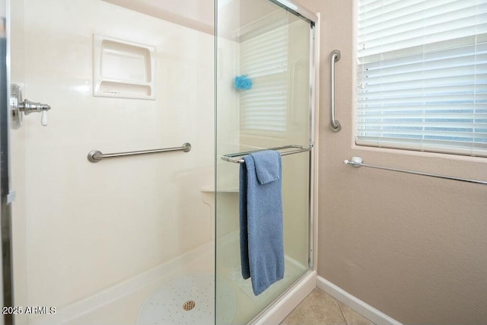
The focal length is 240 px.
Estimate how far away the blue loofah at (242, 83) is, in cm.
112.3
